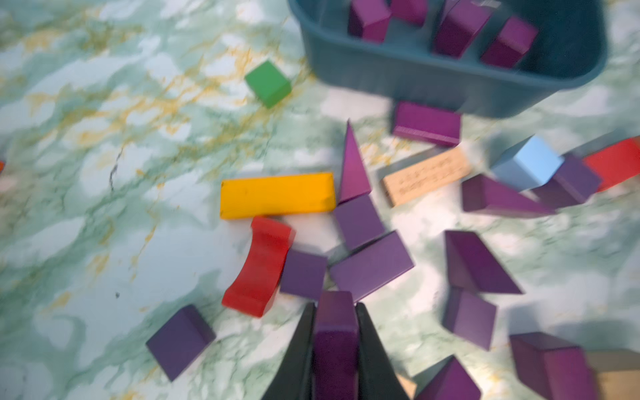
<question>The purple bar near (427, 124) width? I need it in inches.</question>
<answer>Something like 1.2 inches.</answer>
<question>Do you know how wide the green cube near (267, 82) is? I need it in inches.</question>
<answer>The green cube near (267, 82): about 1.2 inches.</answer>
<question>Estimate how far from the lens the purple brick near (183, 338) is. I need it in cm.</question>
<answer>Depth: 15.3 centimetres.</answer>
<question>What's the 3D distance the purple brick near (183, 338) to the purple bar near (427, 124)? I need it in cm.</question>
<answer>It comes to 24.5 centimetres.</answer>
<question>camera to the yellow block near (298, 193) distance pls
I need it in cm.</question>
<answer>The camera is 18.0 centimetres from the yellow block near (298, 193).</answer>
